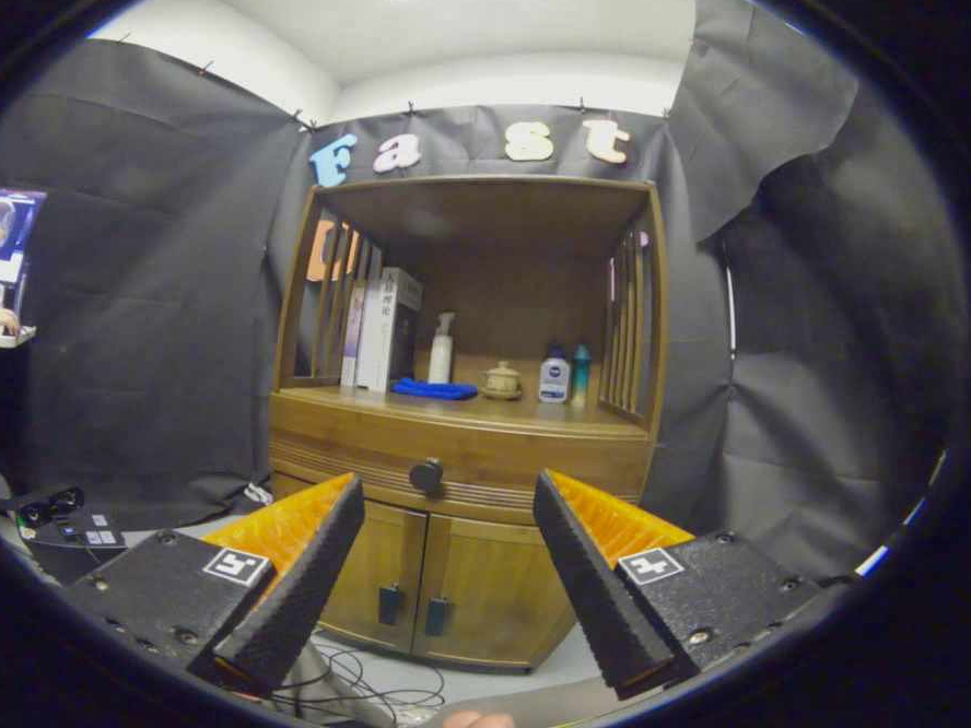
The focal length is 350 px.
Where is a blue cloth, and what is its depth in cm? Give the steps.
Location: (411, 387)
Edges: (394, 385), (475, 393)
Size in the image = sqrt((475 - 394)**2 + (393 - 385)**2) = 81 px
Real size ~ 15.6 cm
Distance = focal length * real size / size in the image = 350 * 15.6 / 81 = 67.4 cm
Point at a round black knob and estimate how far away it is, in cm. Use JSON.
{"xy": [425, 474], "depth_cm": 38.2}
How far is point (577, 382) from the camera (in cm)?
71.6
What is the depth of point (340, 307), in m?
0.669
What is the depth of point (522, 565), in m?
0.375
